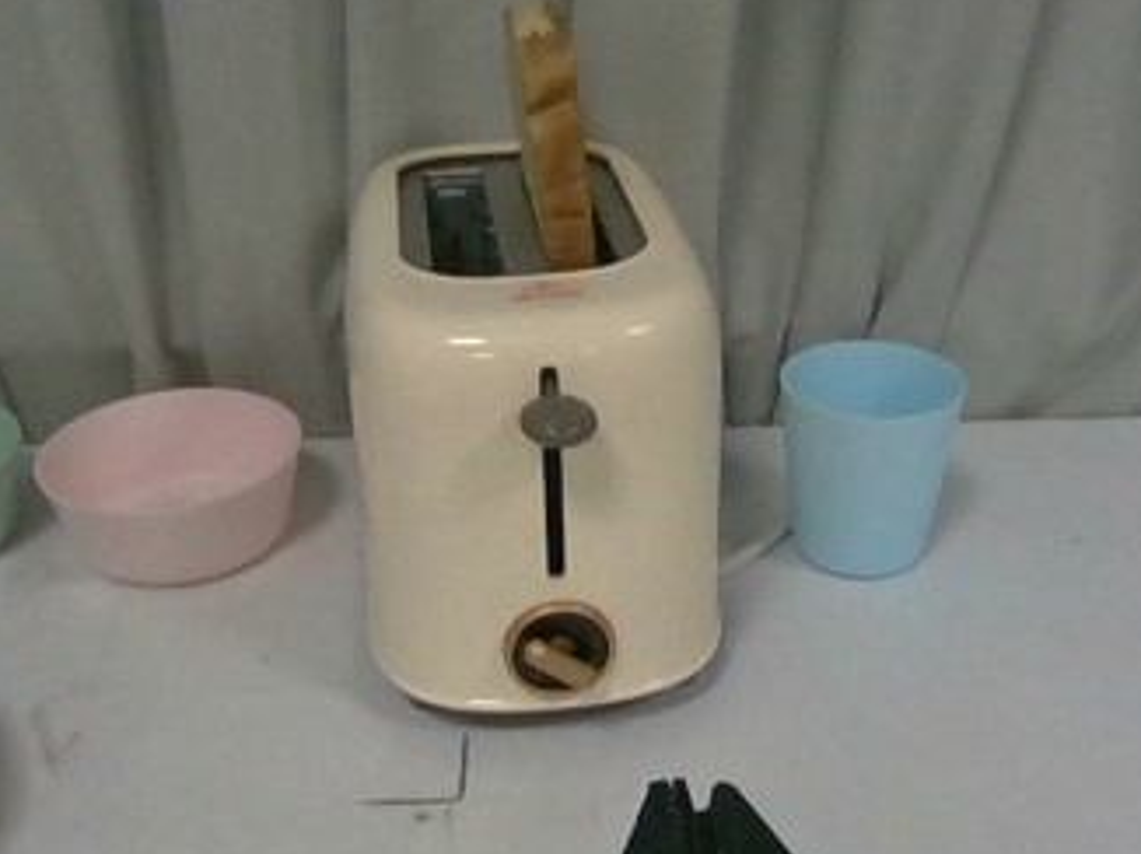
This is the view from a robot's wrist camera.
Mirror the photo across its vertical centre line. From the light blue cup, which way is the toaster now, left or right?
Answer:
Right.
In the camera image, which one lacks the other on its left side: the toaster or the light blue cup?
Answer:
The toaster.
